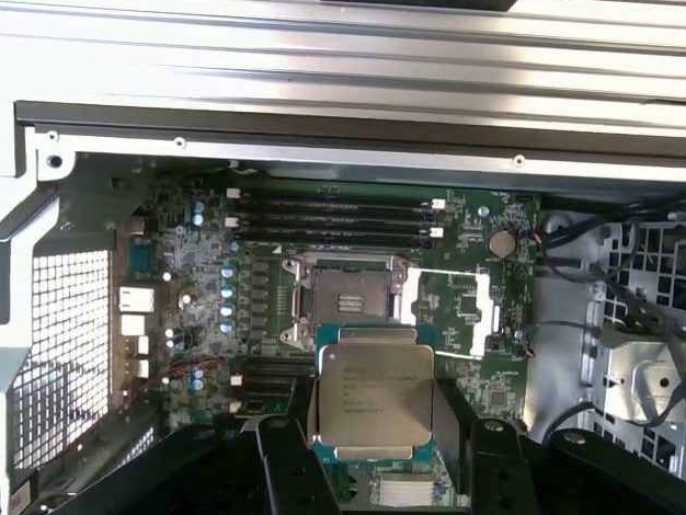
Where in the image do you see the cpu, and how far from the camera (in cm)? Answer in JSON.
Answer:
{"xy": [376, 402], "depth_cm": 16.0}

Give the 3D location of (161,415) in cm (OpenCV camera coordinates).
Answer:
(-14.0, 12.2, 33.1)

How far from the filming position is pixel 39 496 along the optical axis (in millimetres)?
216

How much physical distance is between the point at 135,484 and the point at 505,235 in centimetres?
30.1

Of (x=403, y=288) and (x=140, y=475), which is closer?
(x=140, y=475)

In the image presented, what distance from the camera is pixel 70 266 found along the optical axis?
242 millimetres

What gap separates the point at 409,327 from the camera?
167mm

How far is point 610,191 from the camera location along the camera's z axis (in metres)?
0.326

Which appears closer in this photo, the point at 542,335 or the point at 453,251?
the point at 453,251

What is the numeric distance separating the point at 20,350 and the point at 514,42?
35.9 centimetres

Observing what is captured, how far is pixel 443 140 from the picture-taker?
0.579 ft

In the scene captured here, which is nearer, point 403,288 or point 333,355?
point 333,355

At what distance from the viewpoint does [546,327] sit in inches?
14.08

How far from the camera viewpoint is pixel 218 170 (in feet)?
1.001

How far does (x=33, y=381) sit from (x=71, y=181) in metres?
0.101

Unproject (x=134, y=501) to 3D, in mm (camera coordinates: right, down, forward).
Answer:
(-38, 45, 78)

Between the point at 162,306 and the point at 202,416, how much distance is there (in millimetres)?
92

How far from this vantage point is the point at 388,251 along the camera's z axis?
1.080 ft

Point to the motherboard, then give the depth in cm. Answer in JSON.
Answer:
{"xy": [210, 278], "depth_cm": 32.4}
